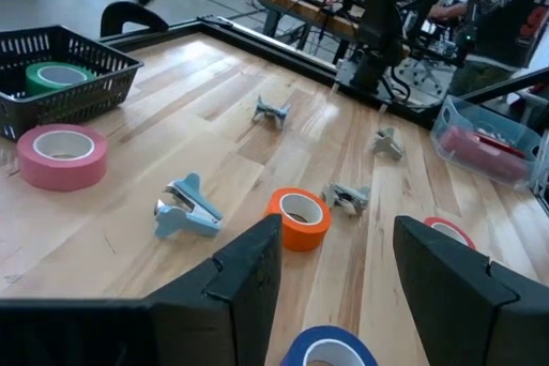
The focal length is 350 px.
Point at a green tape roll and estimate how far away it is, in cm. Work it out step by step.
Location: (50, 76)
Endpoints: (26, 81), (81, 68)
Apparent size = √((81 − 26)² + (81 − 68)²) = 57 px
Actual size ≈ 6.0 cm
Distance = focal length × actual size ÷ apparent size = 350 × 6.0 ÷ 57 = 36.8 cm
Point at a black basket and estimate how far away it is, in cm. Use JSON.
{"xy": [0, 51], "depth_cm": 34.6}
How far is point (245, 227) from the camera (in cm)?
32.0
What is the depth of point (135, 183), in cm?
31.7
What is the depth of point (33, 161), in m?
0.266
